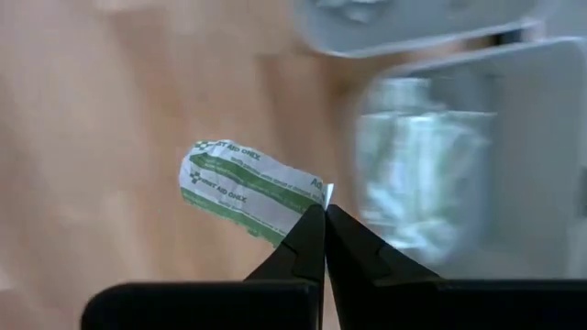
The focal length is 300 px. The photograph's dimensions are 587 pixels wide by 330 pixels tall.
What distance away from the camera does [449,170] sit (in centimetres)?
21.2

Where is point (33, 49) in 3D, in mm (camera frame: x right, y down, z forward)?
(-170, -73, 189)

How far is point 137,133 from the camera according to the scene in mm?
212

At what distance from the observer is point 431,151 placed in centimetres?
20.4

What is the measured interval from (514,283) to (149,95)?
22.5 centimetres

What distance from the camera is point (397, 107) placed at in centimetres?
20.3

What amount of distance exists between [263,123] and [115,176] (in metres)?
0.116

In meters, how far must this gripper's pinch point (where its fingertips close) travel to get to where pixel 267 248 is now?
0.159

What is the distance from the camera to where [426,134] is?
200mm

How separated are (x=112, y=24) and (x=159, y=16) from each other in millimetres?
30

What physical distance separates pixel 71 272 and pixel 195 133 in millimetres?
150

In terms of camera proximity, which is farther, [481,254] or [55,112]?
[481,254]

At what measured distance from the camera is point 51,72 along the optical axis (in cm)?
19.4

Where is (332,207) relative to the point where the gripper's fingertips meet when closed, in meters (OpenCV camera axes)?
(0.001, -0.003, -0.005)

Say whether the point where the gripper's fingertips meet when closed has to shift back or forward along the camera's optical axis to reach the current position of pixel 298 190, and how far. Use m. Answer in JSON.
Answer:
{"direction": "forward", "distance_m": 0.019}

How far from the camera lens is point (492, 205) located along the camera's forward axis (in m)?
0.258

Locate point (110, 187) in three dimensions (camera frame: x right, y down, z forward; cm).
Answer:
(-14.0, 1.7, 21.9)

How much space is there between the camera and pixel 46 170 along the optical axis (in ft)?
0.685

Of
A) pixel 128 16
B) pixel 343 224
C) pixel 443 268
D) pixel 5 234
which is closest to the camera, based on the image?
pixel 343 224

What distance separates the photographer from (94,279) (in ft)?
0.774

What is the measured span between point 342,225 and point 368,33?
17.3 cm

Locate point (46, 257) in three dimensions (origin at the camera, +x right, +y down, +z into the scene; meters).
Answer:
(-0.193, 0.071, 0.225)

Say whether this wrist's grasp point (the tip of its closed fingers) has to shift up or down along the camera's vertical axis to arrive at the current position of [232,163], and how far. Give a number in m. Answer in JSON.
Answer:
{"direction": "up", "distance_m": 0.019}

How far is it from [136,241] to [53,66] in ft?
0.444

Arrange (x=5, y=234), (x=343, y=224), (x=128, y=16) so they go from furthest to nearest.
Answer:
(x=5, y=234) → (x=128, y=16) → (x=343, y=224)

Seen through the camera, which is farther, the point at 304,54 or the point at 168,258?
the point at 168,258

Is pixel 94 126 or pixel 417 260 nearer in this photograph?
pixel 94 126
